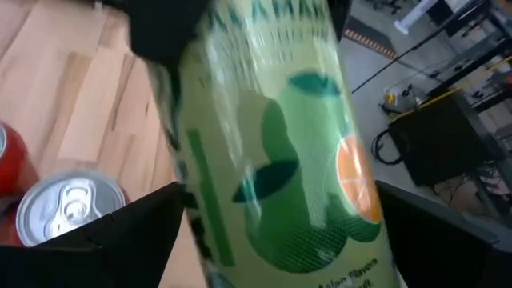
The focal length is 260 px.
Question: To pan the camera from the red can located at [18, 173] toward the pale green aluminium beverage can located at [285, 212], which way should it not turn, left or right?
Answer: left

Question: Suppose the pale green aluminium beverage can located at [285, 212] and the silver lid located at [70, 199] trade spots. Would the pale green aluminium beverage can located at [285, 212] then be the one farther right in the image?
Answer: no

Question: Suppose a depth sensor read the silver lid located at [70, 199] as exactly as far away as the pale green aluminium beverage can located at [285, 212], and the reading for the pale green aluminium beverage can located at [285, 212] was accurate. Was the reading for the silver lid located at [70, 199] too low or too high?
Answer: too low

Question: Does dragging the silver lid located at [70, 199] rightward take it away from the middle of the image?
Answer: no

Question: Which way should the wrist camera pan, right or left, to bring the red can located at [18, 173] to the middle of the image?
Answer: left

Question: Suppose you skip the silver lid located at [70, 199] except when it is nearer the camera than the pale green aluminium beverage can located at [285, 212]. Do you skip the silver lid located at [70, 199]?
Answer: yes

